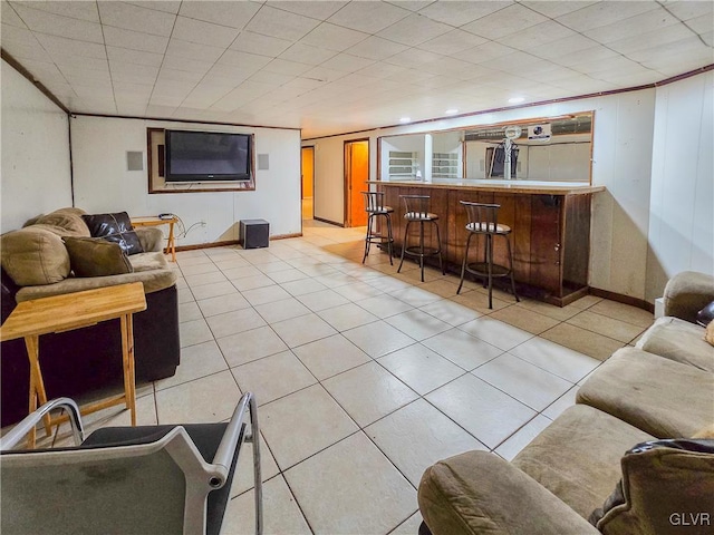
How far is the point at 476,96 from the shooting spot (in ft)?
14.5

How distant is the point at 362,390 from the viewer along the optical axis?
2412 millimetres

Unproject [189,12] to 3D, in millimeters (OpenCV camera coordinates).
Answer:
(-942, -1430, 2125)

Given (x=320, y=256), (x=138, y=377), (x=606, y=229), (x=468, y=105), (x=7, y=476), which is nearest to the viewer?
(x=7, y=476)

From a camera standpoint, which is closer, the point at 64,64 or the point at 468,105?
the point at 64,64

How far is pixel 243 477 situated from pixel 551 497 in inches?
53.1

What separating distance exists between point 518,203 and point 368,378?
2.72 m

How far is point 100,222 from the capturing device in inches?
162

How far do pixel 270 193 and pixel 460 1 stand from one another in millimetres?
5952

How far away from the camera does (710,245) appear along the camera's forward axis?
10.4 feet

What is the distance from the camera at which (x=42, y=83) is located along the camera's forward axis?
146 inches

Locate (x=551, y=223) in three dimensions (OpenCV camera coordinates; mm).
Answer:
(1973, -447, 3838)

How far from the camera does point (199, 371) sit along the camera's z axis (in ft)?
8.64

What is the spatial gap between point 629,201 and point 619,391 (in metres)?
3.22

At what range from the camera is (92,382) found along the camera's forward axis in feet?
7.43

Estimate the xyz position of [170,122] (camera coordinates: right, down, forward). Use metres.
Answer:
(-3.09, -2.41, 6.26)

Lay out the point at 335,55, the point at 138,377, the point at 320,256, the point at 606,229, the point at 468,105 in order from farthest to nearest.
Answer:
the point at 320,256 → the point at 468,105 → the point at 606,229 → the point at 335,55 → the point at 138,377

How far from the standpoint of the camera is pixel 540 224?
3.94 metres

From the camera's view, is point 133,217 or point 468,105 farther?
point 133,217

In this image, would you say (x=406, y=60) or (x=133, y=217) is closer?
(x=406, y=60)

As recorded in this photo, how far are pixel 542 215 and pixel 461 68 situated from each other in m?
1.69

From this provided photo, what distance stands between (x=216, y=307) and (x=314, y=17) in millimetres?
2797

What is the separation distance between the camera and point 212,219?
6.94 meters
